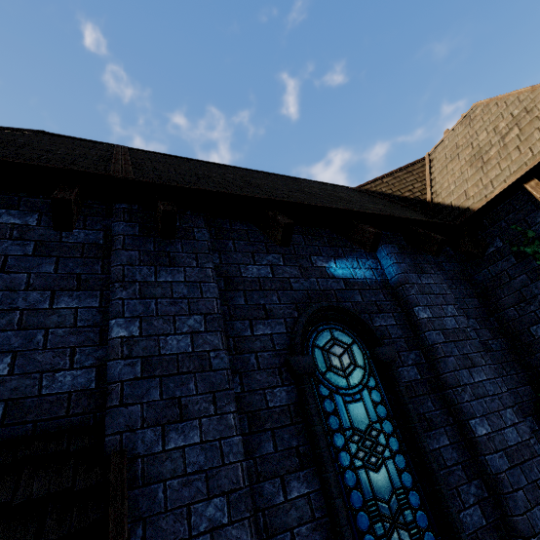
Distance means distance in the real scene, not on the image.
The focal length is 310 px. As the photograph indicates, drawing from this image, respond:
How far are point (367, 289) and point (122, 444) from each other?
3.55 metres

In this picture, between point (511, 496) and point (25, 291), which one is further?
point (511, 496)

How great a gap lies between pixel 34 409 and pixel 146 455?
0.93 metres

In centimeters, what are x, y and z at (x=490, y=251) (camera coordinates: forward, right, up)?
(552, 390, 32)

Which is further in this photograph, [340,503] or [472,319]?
[472,319]

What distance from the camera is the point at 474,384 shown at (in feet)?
13.2

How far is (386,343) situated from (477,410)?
1278 mm

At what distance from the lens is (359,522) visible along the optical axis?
9.29 feet

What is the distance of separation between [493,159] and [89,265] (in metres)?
6.59

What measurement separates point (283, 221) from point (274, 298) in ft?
3.11

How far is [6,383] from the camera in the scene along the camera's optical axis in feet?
7.80

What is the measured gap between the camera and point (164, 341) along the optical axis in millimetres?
2800

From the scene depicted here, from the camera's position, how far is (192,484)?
2.31 m

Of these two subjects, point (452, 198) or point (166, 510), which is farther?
point (452, 198)

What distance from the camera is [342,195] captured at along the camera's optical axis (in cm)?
661

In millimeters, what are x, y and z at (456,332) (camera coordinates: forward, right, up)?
(4465, 2671, -899)

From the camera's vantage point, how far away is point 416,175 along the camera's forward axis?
798 centimetres

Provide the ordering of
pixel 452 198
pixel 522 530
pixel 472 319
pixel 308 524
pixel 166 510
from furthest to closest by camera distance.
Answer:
pixel 452 198
pixel 472 319
pixel 522 530
pixel 308 524
pixel 166 510

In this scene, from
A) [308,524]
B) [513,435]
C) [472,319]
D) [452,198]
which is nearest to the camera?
[308,524]

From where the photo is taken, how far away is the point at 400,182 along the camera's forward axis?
811 centimetres

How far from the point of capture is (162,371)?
2.66m

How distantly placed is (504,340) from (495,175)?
277 centimetres

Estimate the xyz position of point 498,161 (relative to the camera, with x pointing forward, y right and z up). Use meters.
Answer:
(5.45, 3.98, 1.89)
